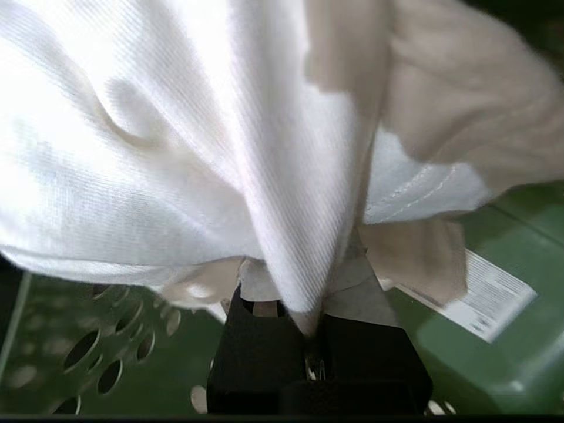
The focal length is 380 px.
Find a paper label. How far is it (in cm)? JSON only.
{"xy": [499, 294], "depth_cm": 35.4}
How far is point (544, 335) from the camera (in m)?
0.35
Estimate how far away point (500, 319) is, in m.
0.36
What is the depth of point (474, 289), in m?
0.36
